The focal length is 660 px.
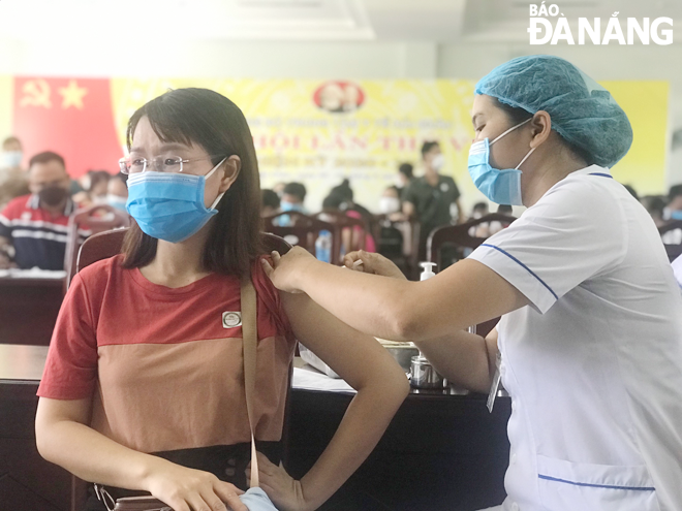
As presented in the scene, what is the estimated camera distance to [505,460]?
1354 millimetres

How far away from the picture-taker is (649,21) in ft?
23.6

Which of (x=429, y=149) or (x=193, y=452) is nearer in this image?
(x=193, y=452)

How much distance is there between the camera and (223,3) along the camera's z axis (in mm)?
7039

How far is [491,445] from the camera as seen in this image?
1.34m

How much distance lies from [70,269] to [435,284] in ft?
4.51

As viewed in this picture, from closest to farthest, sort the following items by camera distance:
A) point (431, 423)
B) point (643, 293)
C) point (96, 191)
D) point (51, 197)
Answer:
point (643, 293), point (431, 423), point (51, 197), point (96, 191)

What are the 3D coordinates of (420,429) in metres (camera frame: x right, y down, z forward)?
(0.16, 0.35, 1.31)

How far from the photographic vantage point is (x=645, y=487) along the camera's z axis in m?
0.97

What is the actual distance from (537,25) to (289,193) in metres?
3.34

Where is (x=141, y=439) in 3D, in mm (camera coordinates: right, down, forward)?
(-316, 291, 1043)

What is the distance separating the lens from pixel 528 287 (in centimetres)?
94

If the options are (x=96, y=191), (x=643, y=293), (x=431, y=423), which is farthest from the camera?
(x=96, y=191)

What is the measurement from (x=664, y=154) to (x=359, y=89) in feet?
11.1

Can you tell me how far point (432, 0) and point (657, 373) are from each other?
5819 mm

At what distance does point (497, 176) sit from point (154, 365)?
0.67 metres

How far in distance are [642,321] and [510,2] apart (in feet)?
21.1

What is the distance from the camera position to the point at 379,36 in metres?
7.48

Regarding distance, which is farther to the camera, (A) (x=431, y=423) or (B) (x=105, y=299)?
(A) (x=431, y=423)

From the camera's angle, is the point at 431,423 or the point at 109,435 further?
the point at 431,423

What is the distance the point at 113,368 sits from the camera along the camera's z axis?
41.5 inches

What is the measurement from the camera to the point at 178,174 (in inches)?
44.1

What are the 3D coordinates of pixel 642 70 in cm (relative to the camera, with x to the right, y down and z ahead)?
(352, -216, 772)
